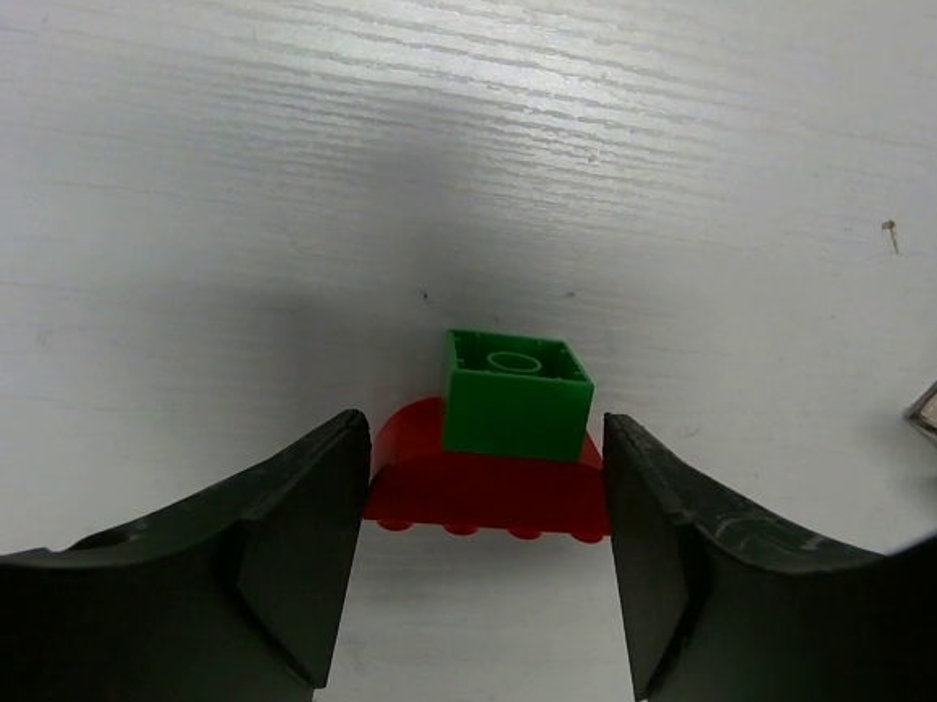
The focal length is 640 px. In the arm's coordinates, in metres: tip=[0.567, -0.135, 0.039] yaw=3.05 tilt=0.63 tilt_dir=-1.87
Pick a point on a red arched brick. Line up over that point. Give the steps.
Red arched brick: at (489, 491)
Spot straight below the gripper: (484, 427)
Error right in the image ~ 0.000 m
Error up in the image ~ -0.010 m
Image right, in the arm's axes = (cos(yaw), sin(yaw)) = (cos(3.05), sin(3.05)) = (-0.996, 0.091)
Image up, in the arm's axes = (-sin(yaw), cos(yaw)) = (-0.091, -0.996)
Move = error right * image right + error up * image up = 0.000 * (-0.996, 0.091) + (-0.010) * (-0.091, -0.996) = (0.001, 0.010) m
Target = tip + move = (0.567, -0.135) + (0.001, 0.010) = (0.568, -0.125) m
Length of the move = sqrt(0.001**2 + 0.010**2) = 0.010 m
Lined up before moving (within 0.02 m)? 0.010 < 0.02, so yes
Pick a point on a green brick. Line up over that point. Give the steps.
Green brick: at (513, 390)
Spot straight below the gripper: (484, 427)
Error right in the image ~ 0.005 m
Error up in the image ~ 0.013 m
Image right, in the arm's axes = (cos(yaw), sin(yaw)) = (cos(3.05), sin(3.05)) = (-0.996, 0.091)
Image up, in the arm's axes = (-sin(yaw), cos(yaw)) = (-0.091, -0.996)
Move = error right * image right + error up * image up = 0.005 * (-0.996, 0.091) + 0.013 * (-0.091, -0.996) = (-0.006, -0.012) m
Target = tip + move = (0.567, -0.135) + (-0.006, -0.012) = (0.561, -0.147) m
Length of the move = sqrt((-0.006)**2 + (-0.012)**2) = 0.013 m
Lined up before moving (within 0.02 m)? 0.013 < 0.02, so yes
